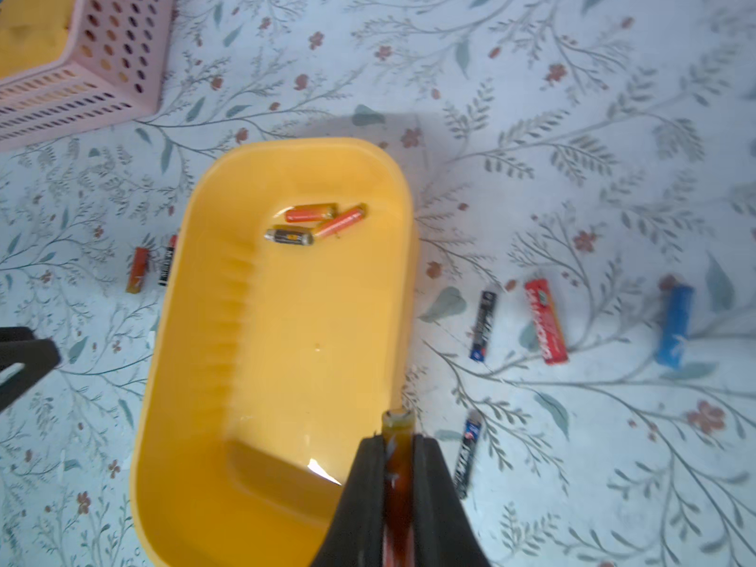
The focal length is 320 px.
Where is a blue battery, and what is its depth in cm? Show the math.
Location: (674, 339)
Edge pixels: (667, 366), (685, 285)
Apparent size = sqrt((685 - 667)^2 + (366 - 285)^2) = 83 px
Real size ≈ 4.3 cm
Depth = focal length * real size / apparent size = 320 * 4.3 / 83 = 16.6 cm
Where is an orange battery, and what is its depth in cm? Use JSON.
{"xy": [139, 266], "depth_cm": 31.4}
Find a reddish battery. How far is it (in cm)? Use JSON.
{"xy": [551, 341], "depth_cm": 18.6}
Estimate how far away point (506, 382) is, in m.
0.202
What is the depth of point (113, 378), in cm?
31.0
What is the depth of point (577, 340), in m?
0.193
